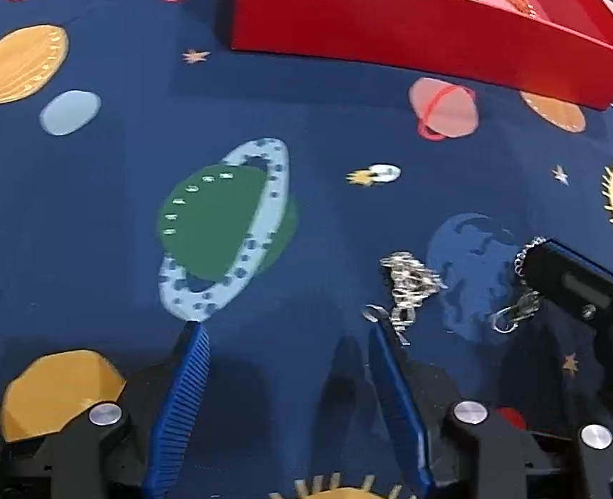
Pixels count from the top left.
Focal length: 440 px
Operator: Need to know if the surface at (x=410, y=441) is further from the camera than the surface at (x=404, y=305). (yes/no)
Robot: no
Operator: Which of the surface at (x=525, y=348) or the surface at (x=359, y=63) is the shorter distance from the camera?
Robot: the surface at (x=525, y=348)
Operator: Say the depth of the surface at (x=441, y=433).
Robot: 0.077 m
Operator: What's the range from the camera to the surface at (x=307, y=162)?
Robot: 0.165 m
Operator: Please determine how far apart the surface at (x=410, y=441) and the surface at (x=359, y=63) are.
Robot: 0.169 m
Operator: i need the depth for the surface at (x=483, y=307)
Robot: 0.158 m
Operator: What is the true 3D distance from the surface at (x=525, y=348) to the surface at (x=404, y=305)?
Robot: 0.056 m
